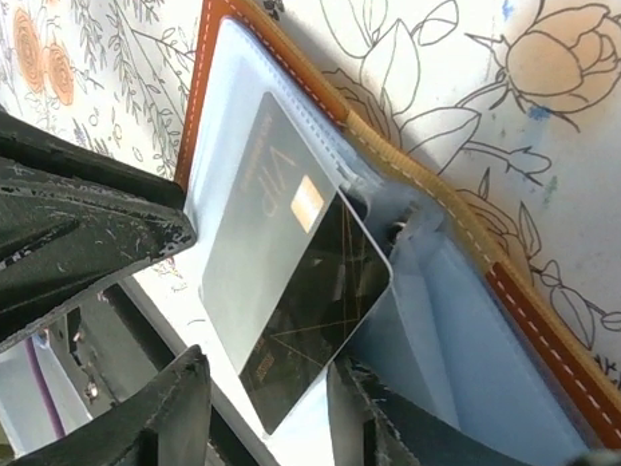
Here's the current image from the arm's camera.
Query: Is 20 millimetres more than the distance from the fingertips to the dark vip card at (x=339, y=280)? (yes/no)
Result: no
